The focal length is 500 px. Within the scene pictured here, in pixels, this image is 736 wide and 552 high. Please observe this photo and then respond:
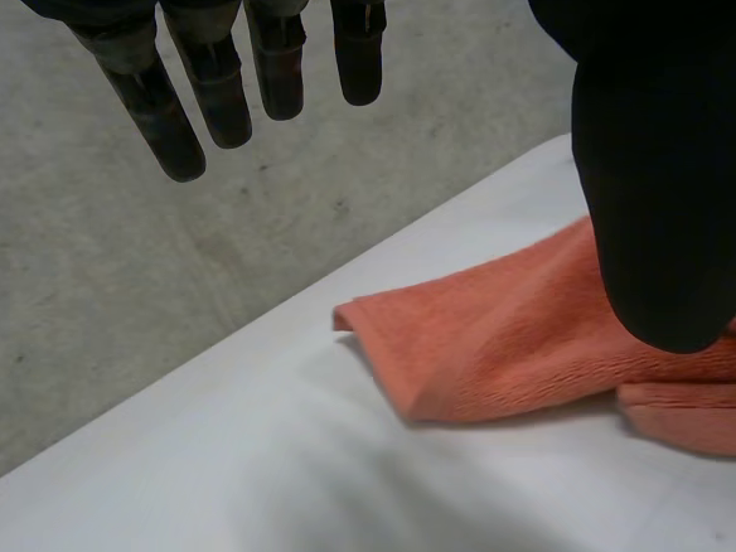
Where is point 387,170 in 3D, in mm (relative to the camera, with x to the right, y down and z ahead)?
(29, -157, 741)

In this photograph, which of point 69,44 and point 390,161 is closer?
point 69,44

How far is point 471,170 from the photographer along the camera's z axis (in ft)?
2.684

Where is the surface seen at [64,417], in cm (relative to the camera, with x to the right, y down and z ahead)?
(-34.0, 15.9, 55.3)

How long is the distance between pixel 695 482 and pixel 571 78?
0.917 metres

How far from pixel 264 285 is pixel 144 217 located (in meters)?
0.167

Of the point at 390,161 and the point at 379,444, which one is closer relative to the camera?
the point at 379,444

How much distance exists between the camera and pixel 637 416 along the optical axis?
189 millimetres

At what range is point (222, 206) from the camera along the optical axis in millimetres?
627

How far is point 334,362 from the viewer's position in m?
0.394

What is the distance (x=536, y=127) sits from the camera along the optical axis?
2.900 ft

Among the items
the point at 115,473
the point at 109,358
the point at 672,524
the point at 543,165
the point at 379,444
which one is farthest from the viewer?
the point at 543,165

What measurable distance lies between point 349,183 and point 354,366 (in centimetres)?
39.5

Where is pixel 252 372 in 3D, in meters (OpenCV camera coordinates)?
(-0.107, 0.090, 0.460)

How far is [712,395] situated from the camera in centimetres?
17.7

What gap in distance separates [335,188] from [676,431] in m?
0.574

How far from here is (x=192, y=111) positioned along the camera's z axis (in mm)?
603

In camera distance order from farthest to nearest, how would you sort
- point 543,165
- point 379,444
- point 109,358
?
point 543,165
point 109,358
point 379,444

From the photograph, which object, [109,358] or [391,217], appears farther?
[391,217]

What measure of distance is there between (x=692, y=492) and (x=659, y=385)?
0.040 meters

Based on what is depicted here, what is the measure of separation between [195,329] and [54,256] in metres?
0.173

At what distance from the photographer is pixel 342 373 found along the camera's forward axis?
368 millimetres

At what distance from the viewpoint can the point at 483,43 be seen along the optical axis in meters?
0.818
